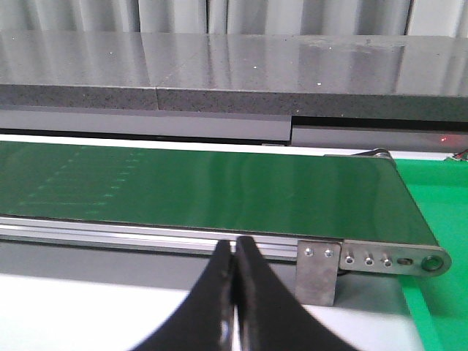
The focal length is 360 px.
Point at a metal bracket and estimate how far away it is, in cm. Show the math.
Position in the image: (317, 256)
Edge pixels: (296, 271), (336, 274)
Size in pixels = sqrt((336 - 296)**2 + (274 - 271)**2) = 40 px
True size ~ 3.3 cm
Depth = focal length * true size / size in pixels = 360 * 3.3 / 40 = 29.7 cm
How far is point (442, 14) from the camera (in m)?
1.03
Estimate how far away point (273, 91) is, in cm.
56.9
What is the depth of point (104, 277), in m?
0.35
